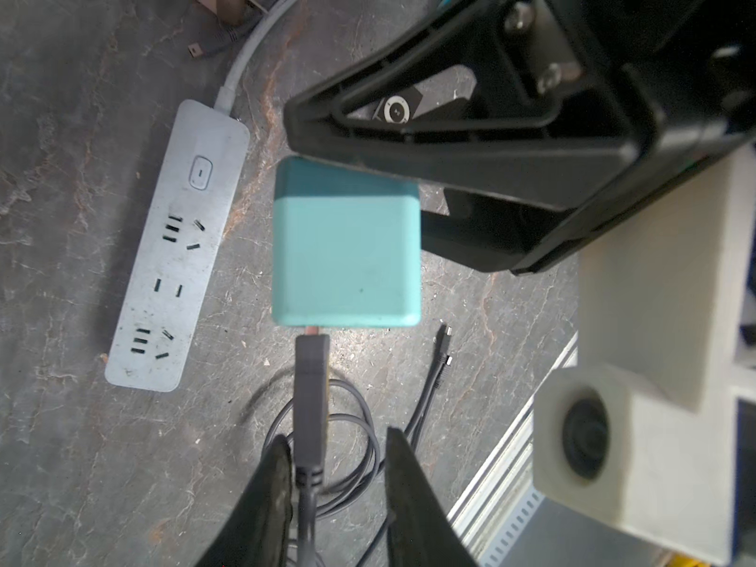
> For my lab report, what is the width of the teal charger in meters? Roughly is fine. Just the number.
0.04
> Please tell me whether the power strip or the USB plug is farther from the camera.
power strip
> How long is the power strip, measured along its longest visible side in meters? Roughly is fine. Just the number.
0.17
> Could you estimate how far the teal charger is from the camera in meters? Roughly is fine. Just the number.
0.09
